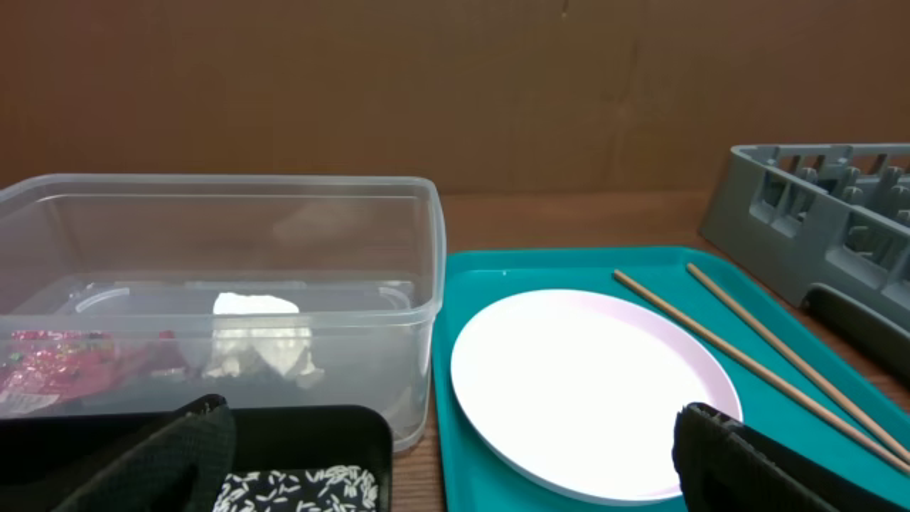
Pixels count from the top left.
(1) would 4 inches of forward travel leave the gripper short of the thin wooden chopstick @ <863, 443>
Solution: yes
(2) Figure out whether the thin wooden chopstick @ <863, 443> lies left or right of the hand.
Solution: right
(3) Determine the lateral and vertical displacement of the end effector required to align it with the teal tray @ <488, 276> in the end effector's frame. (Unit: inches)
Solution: right by 1.2 inches; down by 5.4 inches
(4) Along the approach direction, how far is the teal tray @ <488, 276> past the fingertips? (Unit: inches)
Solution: about 12.5 inches
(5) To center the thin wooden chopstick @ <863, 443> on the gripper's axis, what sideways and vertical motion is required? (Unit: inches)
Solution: right by 10.2 inches; down by 6.3 inches
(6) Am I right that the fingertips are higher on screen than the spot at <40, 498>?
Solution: yes
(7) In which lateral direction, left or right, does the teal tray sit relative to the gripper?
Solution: right
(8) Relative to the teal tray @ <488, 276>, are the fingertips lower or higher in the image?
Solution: lower
